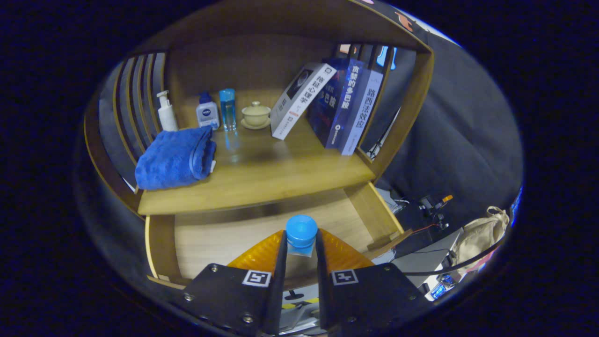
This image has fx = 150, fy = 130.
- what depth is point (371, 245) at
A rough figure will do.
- 31 cm.
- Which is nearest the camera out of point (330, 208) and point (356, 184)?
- Point (356, 184).
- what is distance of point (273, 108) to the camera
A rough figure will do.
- 45 cm.
